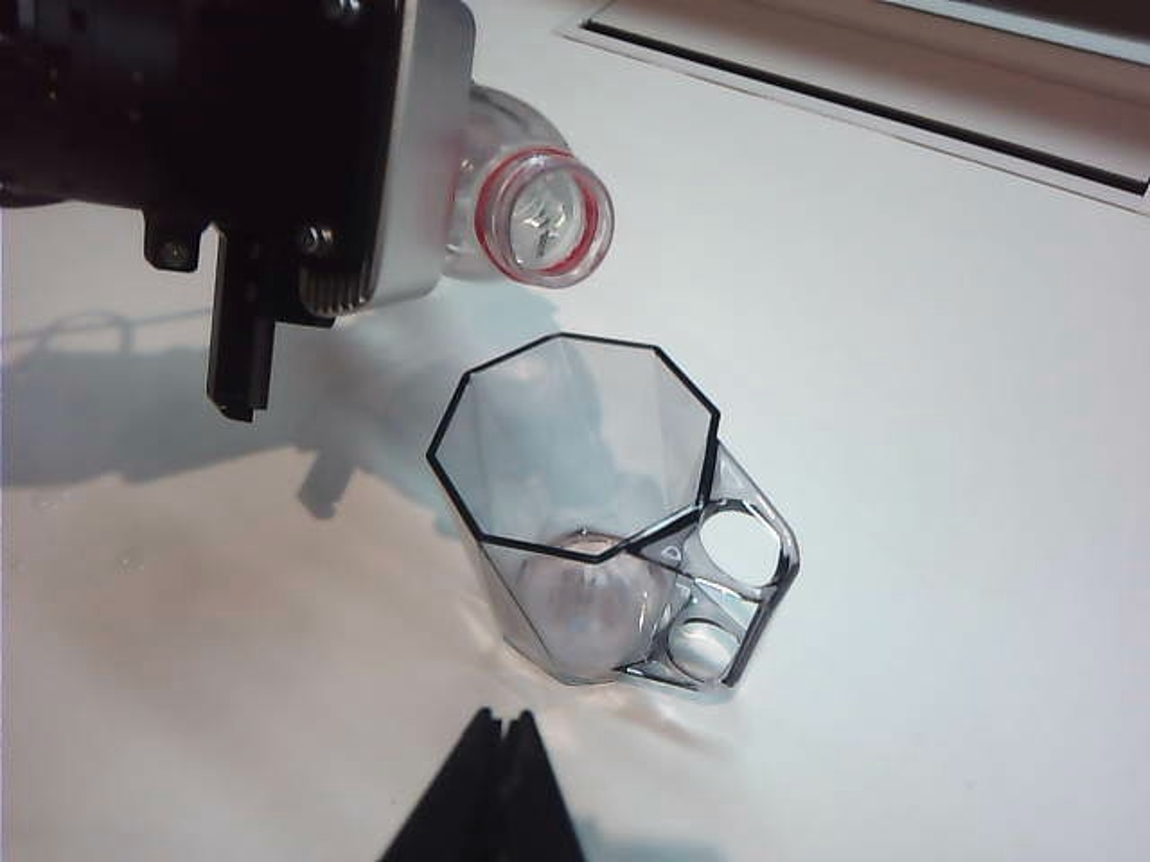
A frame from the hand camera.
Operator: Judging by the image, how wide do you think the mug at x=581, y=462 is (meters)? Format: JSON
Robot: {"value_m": 0.077}
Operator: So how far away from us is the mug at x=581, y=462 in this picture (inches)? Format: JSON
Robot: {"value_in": 11.1}
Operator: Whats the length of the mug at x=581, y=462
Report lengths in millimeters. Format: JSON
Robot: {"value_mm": 126}
